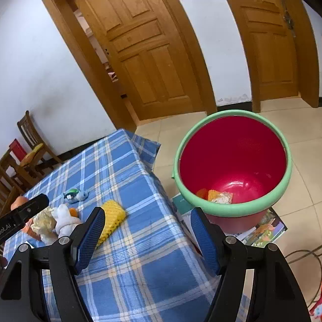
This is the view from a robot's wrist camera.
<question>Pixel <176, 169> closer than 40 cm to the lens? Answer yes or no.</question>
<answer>yes</answer>
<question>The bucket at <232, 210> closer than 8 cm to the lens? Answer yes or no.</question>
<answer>no</answer>
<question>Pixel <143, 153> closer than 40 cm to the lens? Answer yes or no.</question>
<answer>no</answer>
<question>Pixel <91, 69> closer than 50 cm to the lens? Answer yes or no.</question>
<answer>no</answer>
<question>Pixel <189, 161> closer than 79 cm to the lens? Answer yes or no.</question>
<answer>yes</answer>
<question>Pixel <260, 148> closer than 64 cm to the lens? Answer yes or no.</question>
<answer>yes</answer>
